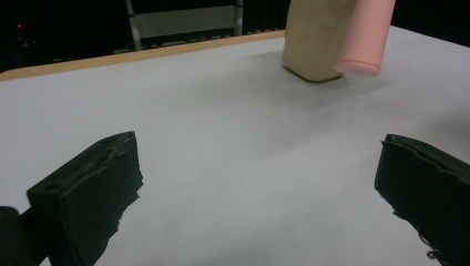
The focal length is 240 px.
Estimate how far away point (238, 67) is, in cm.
37.6
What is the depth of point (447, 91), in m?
0.335
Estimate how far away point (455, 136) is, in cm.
25.5
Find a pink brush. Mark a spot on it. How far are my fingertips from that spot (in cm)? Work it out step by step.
Where the fingertips would meet: pixel (255, 149), depth ≈ 11.4 cm
Pink brush: pixel (361, 55), depth ≈ 15.8 cm
Ahead = object depth - fingertip depth = 15.8 - 11.4 = 4.4 cm
Right of the fingertips ≈ 7.4 cm
Down from the fingertips ≈ -5.9 cm
Total distance = sqrt(ahead^2 + right^2 + down^2) = sqrt(4.4^2 + 7.4^2 + (-5.9)^2) = 10.4 cm
